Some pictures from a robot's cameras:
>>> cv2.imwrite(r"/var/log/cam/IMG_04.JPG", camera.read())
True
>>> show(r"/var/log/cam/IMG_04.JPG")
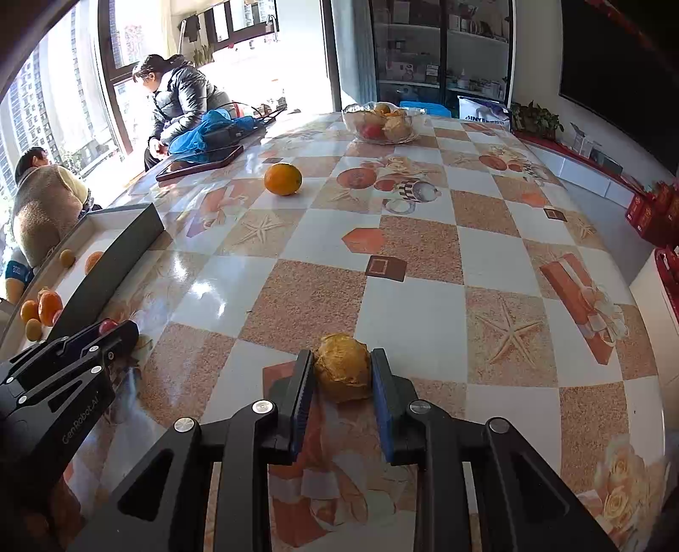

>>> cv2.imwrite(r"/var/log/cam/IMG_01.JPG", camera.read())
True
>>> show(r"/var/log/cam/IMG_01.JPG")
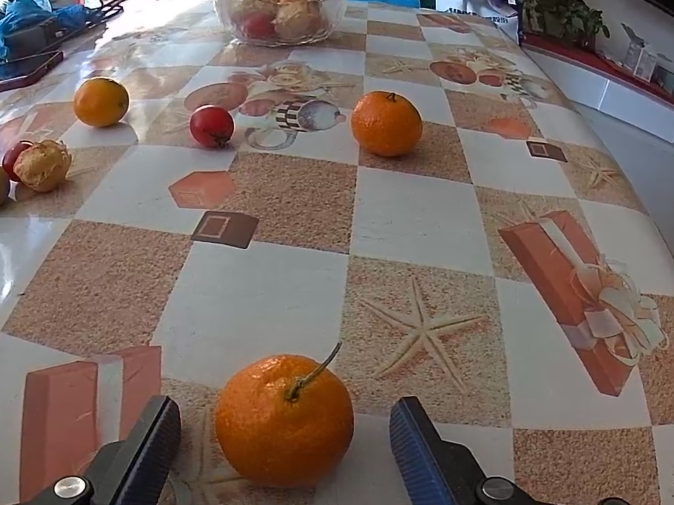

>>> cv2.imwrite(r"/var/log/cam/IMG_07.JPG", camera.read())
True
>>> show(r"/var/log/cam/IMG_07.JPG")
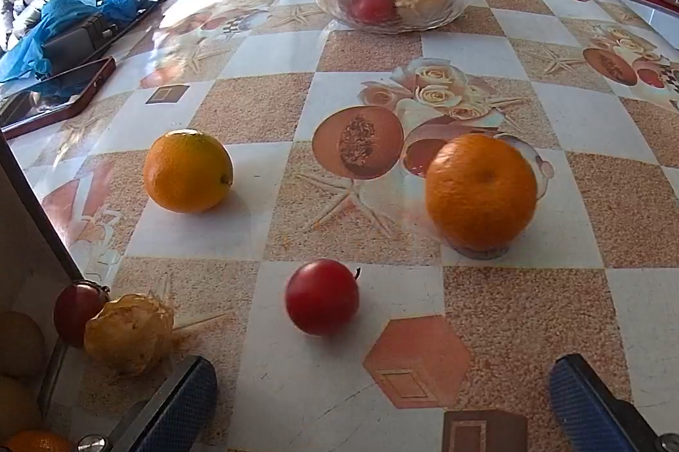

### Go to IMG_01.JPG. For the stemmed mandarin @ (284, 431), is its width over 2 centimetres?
Yes.

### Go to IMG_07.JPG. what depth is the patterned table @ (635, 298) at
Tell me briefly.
12.5 centimetres or so.

